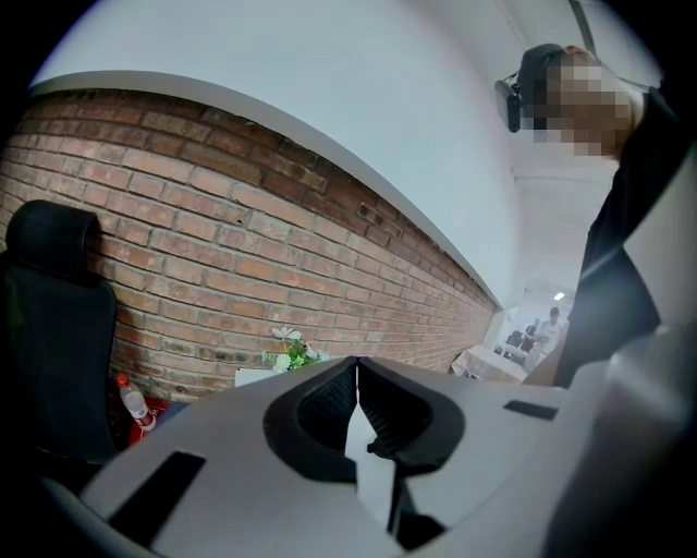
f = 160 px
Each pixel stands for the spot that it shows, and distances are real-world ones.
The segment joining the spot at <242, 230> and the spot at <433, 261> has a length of 88.5 cm.
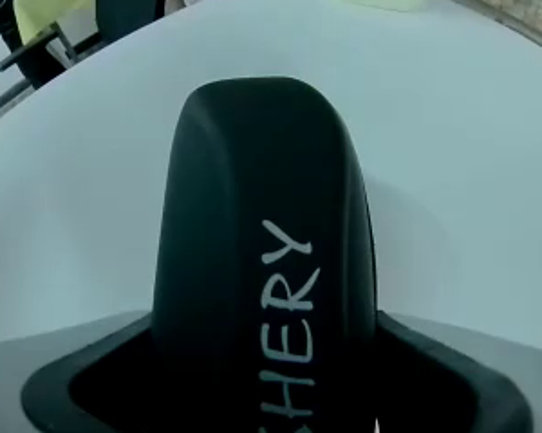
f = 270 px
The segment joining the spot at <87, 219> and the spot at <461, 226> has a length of 23.6 cm.
